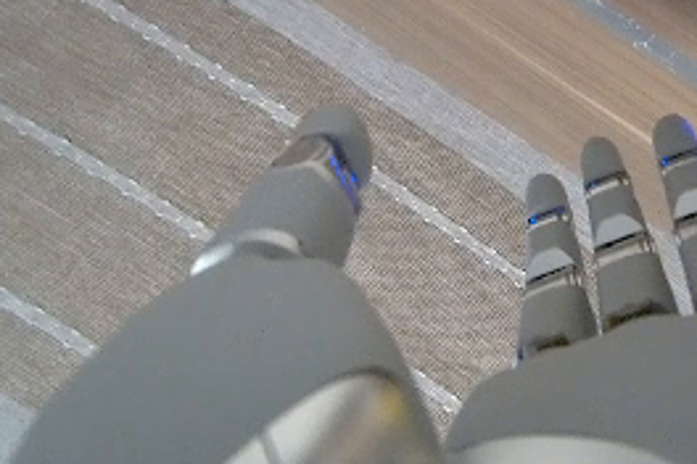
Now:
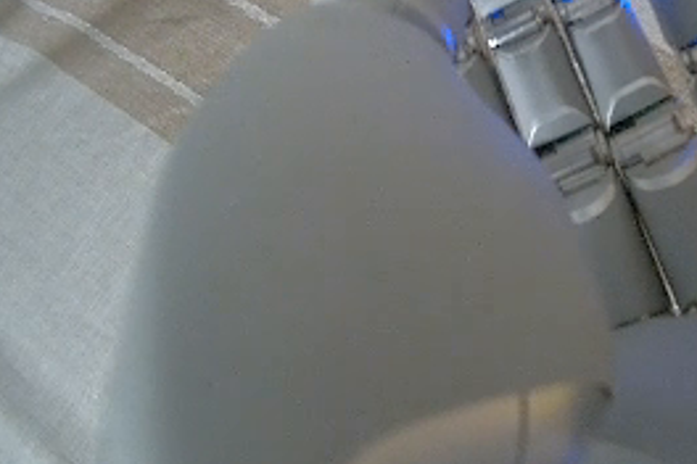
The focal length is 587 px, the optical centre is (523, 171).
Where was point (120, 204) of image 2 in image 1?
out of view
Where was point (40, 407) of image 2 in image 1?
out of view
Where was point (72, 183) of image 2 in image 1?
out of view
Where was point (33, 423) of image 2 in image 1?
out of view
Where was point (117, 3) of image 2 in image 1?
out of view
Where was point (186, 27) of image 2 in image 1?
out of view
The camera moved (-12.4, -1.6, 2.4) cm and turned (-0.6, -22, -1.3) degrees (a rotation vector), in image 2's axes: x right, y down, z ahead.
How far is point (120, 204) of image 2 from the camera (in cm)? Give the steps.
In image 1: out of view, so can't triangulate
Estimated depth ≈ 63.9 cm
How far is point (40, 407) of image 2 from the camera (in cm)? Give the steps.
In image 1: out of view, so can't triangulate
Estimated depth ≈ 63.0 cm
